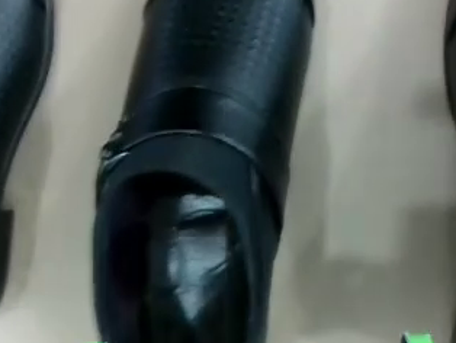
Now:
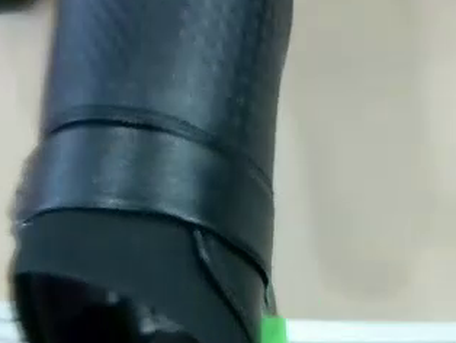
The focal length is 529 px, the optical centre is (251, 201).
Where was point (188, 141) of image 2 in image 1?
moved
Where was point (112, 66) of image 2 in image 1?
moved
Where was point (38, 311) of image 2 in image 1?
on the gripper
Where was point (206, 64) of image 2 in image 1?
moved
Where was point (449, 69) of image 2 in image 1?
out of view
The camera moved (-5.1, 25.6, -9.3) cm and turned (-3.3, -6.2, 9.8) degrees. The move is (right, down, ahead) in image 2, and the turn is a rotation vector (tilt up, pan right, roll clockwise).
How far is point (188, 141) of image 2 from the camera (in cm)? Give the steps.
In image 1: it moved, so can't triangulate
Depth ≈ 12.2 cm
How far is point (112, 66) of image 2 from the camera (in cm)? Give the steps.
In image 1: it moved, so can't triangulate
Depth ≈ 12.6 cm
